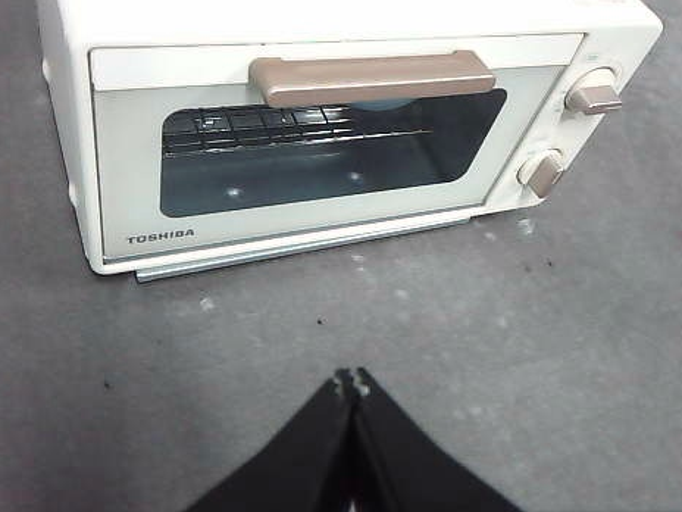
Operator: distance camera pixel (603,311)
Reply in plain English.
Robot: Seen from the camera, pixel (603,311) lies at a depth of 54.7cm.
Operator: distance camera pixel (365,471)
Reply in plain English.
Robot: Seen from the camera, pixel (365,471) lies at a depth of 10.2cm.
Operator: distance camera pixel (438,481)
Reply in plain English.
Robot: Seen from the camera, pixel (438,481) lies at a depth of 8.5cm.
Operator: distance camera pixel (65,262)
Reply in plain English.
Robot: Seen from the camera, pixel (65,262) lies at a depth of 45.8cm.
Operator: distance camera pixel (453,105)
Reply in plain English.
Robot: Seen from the camera, pixel (453,105) lies at a depth of 46.5cm.
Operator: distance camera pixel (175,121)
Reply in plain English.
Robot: Seen from the camera, pixel (175,121) lies at a depth of 35.8cm.
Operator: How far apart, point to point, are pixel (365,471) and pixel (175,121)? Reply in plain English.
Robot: Pixel (365,471) and pixel (175,121) are 29.1cm apart.
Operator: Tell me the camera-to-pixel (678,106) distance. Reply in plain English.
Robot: The distance from the camera to pixel (678,106) is 77.5cm.
